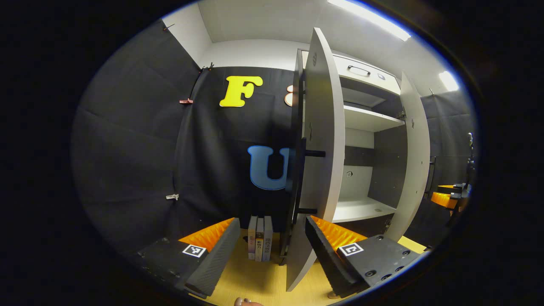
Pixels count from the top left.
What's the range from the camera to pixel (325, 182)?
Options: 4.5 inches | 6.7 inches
6.7 inches
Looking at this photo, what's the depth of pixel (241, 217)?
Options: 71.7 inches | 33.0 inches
33.0 inches
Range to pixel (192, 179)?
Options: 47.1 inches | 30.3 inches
30.3 inches
